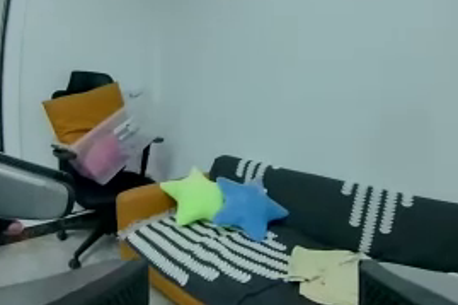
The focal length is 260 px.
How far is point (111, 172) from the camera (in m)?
1.379
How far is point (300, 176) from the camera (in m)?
1.251
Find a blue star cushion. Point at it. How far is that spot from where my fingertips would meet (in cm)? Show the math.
Where the fingertips would meet: at (230, 260), depth ≈ 10.7 cm
Blue star cushion: at (249, 208), depth ≈ 112.8 cm
Forward = object depth - fingertip depth = 112.8 - 10.7 = 102.1 cm
Right of the fingertips ≈ 2.2 cm
Down from the fingertips ≈ 25.6 cm
Total distance = sqrt(forward^2 + right^2 + down^2) = sqrt(102.1^2 + 2.2^2 + 25.6^2) = 105.3 cm
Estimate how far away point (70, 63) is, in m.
1.521
